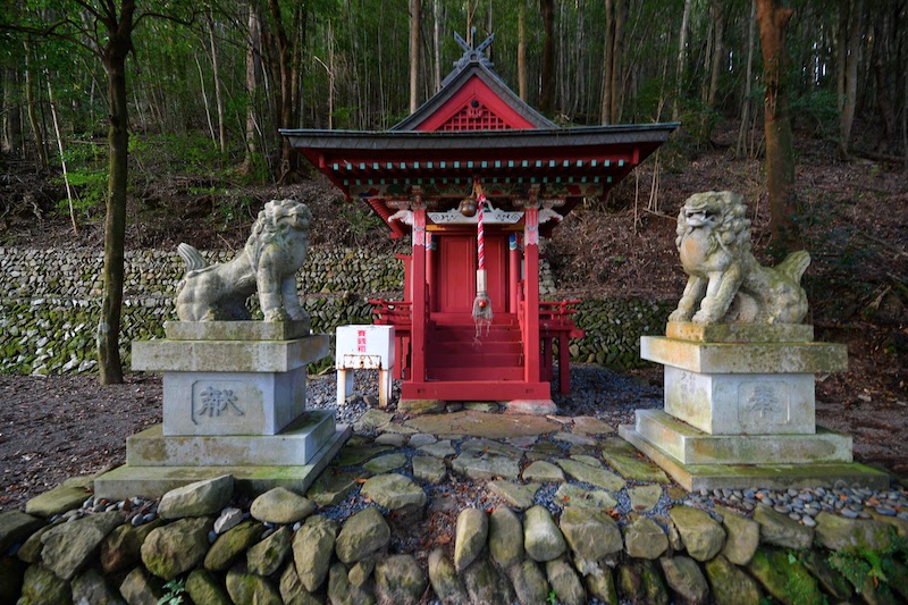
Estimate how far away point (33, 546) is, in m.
2.357
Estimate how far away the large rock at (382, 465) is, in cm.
343.9
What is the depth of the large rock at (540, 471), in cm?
321.7
